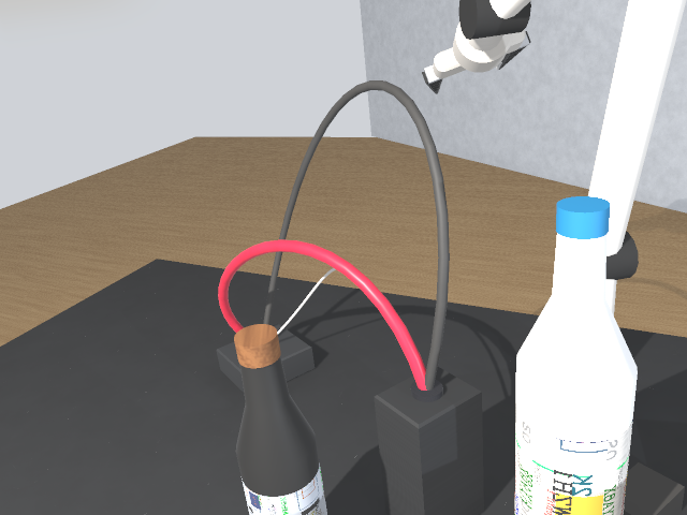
What is the direct line distance between point 404,479 and the bottle @ 574,381? Answer in a sentence. -> I'd say 7.1 inches.
What is the direct line distance between point 180,298 and point 593,471? Answer in a sentence. -> I'd say 29.5 inches.
What is the direct line distance between point 639,470 and point 485,426? Answer in a sentence. -> I'd say 6.0 inches.
What is the direct line distance between point 229,508 and point 132,499? Answer in a sentence. -> I'd say 4.1 inches.
Please tell me the depth of the bottle @ 574,381 as seen from the camera. Tell me briefly. -> 15.4 inches.
How far does point 132,499 lie from the point of view of this shot? Answer in a sentence. -> I'd estimate 23.6 inches.
